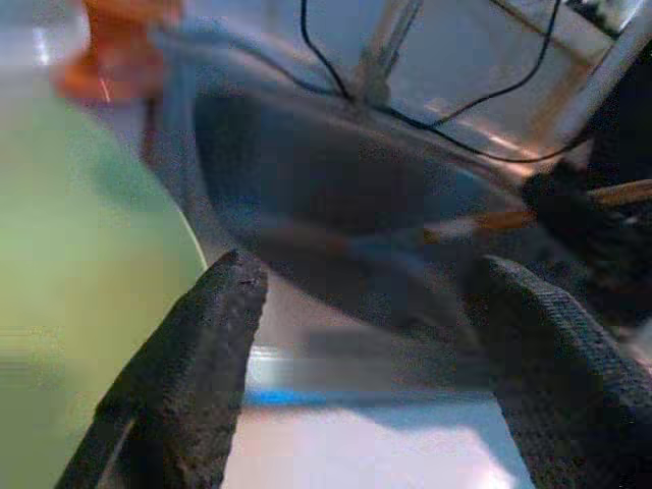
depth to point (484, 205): 57 cm
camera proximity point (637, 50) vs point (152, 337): point (152, 337)
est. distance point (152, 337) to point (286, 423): 8 cm
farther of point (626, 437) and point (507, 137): point (507, 137)
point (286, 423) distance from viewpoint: 13 cm
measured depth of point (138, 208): 16 cm
